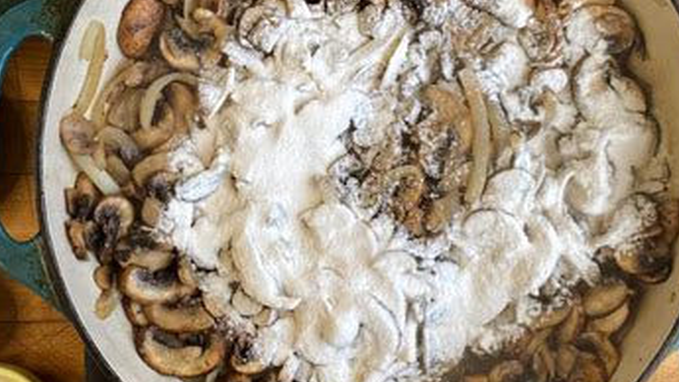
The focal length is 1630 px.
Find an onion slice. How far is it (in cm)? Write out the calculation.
Position in the image: (479, 136)
Opposite edges: (471, 69), (479, 197)
Span in the image = sqrt((479 - 471)**2 + (197 - 69)**2) = 128 px
Real span ~ 5.9 cm
Distance = focal length * real span / span in the image = 1630 * 5.9 / 128 = 75.1 cm
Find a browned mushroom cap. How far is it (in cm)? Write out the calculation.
Position in the image: (180, 351)
Opposite edges: (136, 347), (223, 357)
Span in the image = sqrt((223 - 136)**2 + (357 - 347)**2) = 88 px
Real span ~ 4.0 cm
Distance = focal length * real span / span in the image = 1630 * 4.0 / 88 = 74.1 cm
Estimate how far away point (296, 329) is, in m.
0.749
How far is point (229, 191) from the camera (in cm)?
75.6
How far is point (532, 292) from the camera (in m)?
0.742
